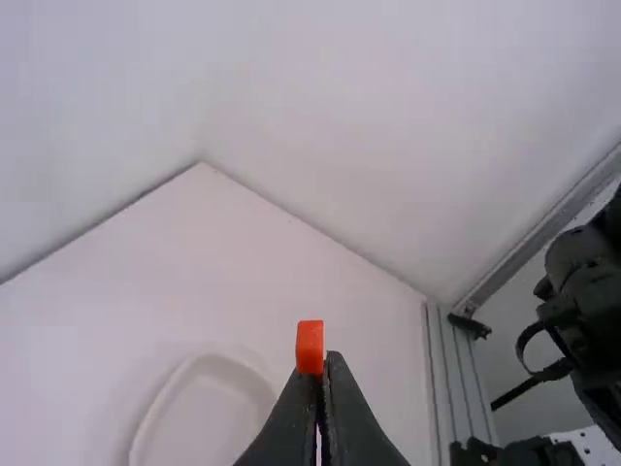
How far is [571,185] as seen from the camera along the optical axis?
2.704ft

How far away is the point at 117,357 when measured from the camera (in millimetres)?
482

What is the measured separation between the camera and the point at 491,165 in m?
0.841

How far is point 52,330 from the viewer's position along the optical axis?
468mm

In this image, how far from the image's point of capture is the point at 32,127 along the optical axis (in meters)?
0.425

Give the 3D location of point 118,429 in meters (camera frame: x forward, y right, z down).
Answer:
(0.421, -0.225, 0.217)

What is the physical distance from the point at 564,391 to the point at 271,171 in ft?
2.776

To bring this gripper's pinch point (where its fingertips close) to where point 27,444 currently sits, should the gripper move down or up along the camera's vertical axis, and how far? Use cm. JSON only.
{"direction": "down", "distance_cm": 17.1}

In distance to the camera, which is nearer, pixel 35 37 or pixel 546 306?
pixel 546 306

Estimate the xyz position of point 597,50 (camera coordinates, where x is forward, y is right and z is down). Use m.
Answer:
(0.712, 0.528, -0.352)

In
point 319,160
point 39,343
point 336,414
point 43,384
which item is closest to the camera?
point 336,414

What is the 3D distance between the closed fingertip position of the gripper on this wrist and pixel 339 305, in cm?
71.9

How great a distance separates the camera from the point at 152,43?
1.813 ft

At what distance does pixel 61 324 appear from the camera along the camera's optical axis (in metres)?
0.479

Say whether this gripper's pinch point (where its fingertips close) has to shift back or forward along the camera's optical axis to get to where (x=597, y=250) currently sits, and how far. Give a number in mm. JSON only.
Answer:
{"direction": "forward", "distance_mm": 140}

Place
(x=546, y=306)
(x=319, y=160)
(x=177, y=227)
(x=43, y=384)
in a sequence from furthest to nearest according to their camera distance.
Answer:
1. (x=319, y=160)
2. (x=177, y=227)
3. (x=43, y=384)
4. (x=546, y=306)

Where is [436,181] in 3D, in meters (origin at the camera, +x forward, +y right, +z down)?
(0.883, 0.273, -0.130)

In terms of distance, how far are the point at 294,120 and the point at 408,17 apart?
1.057 ft

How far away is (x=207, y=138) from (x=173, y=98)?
0.257 m

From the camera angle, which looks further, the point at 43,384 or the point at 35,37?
the point at 43,384

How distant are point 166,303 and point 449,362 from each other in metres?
0.573

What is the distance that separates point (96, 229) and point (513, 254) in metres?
0.866

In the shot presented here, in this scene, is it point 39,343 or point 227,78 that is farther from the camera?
point 227,78

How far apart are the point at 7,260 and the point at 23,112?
20.7cm

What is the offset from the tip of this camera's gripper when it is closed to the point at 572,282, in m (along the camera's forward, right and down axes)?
(0.130, 0.152, -0.007)

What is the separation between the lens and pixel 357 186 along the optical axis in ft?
3.058

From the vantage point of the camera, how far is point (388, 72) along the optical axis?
2.639 ft
